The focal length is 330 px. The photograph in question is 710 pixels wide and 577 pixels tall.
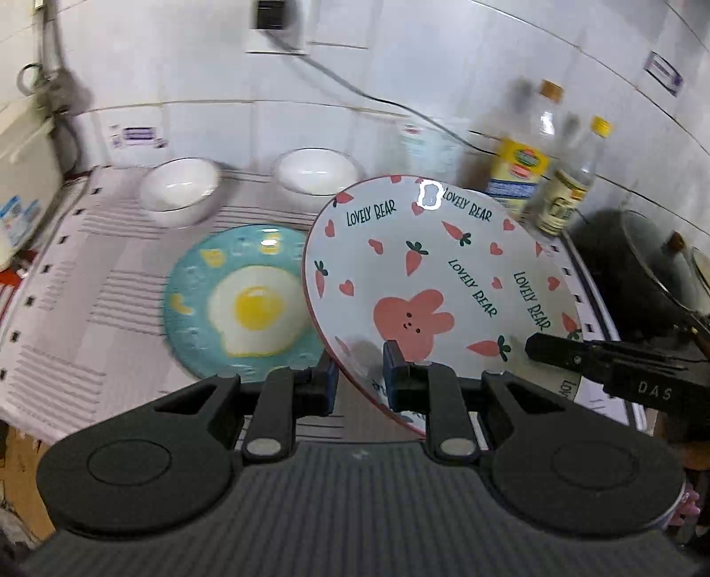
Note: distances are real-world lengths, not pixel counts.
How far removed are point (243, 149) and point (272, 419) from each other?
0.47m

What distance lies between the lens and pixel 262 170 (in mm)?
477

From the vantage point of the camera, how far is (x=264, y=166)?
47.8 centimetres

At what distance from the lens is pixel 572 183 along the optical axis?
0.40 metres

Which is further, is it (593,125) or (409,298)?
(593,125)

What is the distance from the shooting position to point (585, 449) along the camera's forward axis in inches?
1.95

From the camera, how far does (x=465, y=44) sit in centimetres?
33.1

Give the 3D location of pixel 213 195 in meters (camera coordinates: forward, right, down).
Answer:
(0.405, -0.192, -0.114)

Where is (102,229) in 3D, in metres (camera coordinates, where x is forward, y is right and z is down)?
(0.342, -0.340, -0.068)

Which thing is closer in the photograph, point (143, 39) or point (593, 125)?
point (143, 39)

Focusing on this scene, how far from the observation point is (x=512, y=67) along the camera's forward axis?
1.146 ft

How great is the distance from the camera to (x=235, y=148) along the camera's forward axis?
0.45m

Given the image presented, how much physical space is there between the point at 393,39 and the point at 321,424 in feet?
1.43

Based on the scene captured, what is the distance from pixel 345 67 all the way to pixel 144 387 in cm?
43.1

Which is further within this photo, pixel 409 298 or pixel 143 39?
pixel 143 39

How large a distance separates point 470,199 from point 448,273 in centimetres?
5.8

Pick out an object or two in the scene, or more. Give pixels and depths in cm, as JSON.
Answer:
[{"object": "egg plate", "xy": [249, 306], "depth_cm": 31.4}, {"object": "bunny plate", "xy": [426, 284], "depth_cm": 19.7}, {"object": "striped mat", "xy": [89, 311], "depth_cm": 27.4}]

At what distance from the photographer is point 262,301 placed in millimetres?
320
